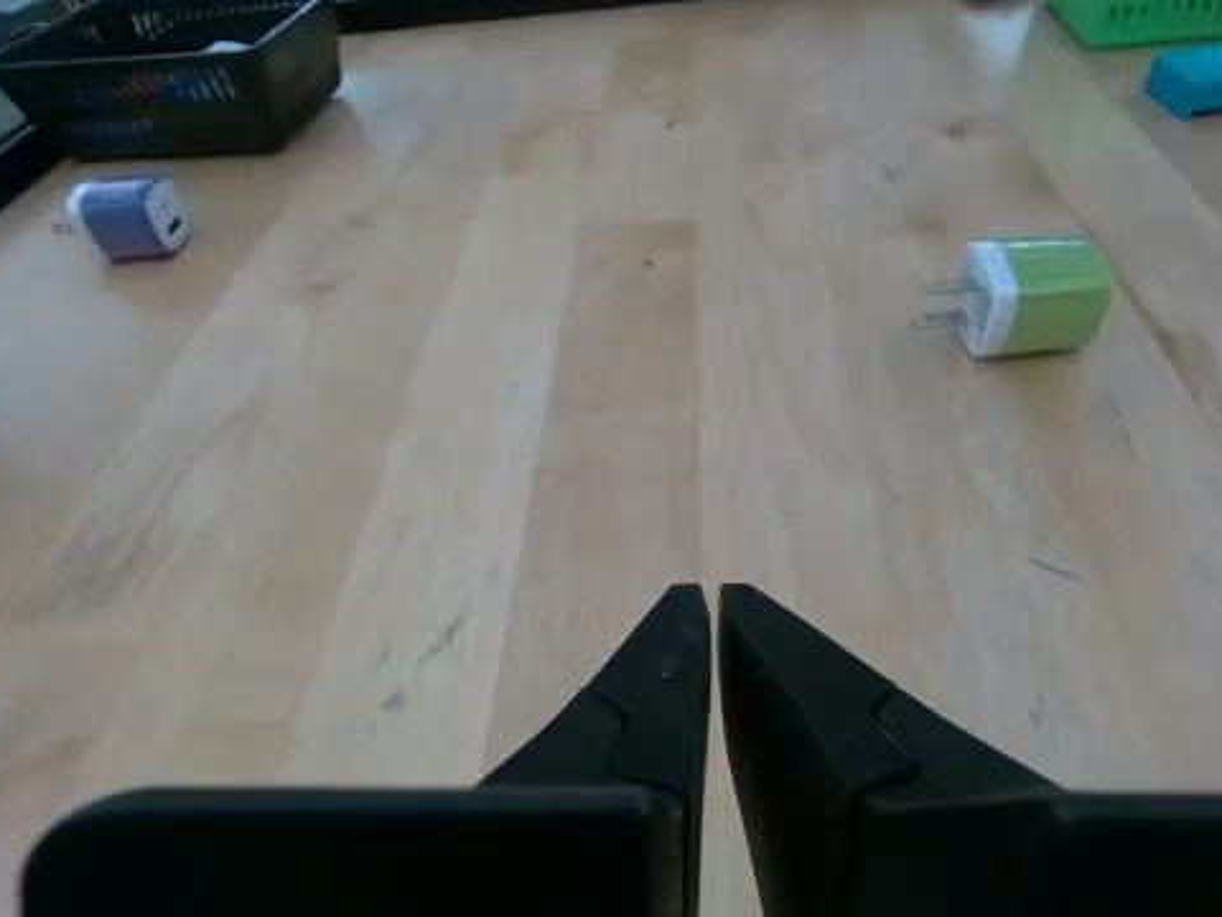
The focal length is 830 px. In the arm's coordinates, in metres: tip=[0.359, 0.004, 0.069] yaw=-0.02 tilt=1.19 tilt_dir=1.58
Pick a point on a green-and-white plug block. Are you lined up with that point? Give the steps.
Green-and-white plug block: pixel (1029, 294)
Going straight down, the gripper lands at: (717, 845)
Error right in the picture: about 0.097 m
Error up in the picture: about 0.131 m
Picture right, in the arm's axes = (cos(yaw), sin(yaw)) = (cos(-0.02), sin(-0.02)) = (1.000, -0.020)
Picture up, in the arm's axes = (-sin(yaw), cos(yaw)) = (0.020, 1.000)
Move = error right * picture right + error up * picture up = 0.097 * (1.000, -0.020) + 0.131 * (0.020, 1.000) = (0.100, 0.129) m
New position = tip + move = (0.359, 0.004) + (0.100, 0.129) = (0.459, 0.133) m
Distance to move = sqrt(0.100^2 + 0.129^2) = 0.163 m
Lined up (within 0.02 m)? 0.163 >= 0.02, so no
